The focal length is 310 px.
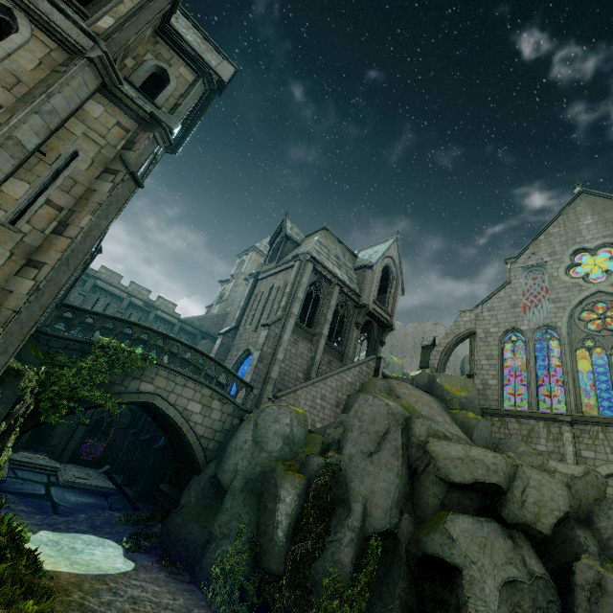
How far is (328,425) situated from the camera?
14.9m

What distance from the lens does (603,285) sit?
22422 mm

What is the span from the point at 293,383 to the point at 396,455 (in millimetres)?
10250

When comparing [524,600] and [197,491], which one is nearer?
[524,600]

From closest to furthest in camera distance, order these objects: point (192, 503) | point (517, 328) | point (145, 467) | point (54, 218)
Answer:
point (54, 218), point (192, 503), point (145, 467), point (517, 328)

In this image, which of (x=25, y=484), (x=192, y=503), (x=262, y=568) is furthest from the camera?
(x=25, y=484)

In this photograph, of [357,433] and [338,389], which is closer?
[357,433]

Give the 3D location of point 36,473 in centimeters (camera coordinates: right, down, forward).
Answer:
(-1717, 1064, 1952)

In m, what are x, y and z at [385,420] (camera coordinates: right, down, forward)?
(3.29, 4.72, 12.74)

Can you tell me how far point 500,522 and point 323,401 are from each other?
10780mm

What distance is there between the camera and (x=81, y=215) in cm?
877

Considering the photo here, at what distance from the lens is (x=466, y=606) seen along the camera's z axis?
8031mm

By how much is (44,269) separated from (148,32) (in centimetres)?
1110

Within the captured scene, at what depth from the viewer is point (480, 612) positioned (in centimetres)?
789

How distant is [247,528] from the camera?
37.0 feet

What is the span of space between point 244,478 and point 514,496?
9651 mm

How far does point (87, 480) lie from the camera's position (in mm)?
20484

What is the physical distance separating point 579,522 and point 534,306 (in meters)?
19.2

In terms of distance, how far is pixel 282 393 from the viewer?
17516 millimetres

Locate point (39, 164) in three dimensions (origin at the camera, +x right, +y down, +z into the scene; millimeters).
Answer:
(-7486, -3992, 8602)

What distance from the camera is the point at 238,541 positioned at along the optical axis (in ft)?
35.8

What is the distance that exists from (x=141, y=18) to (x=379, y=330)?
25.3 meters
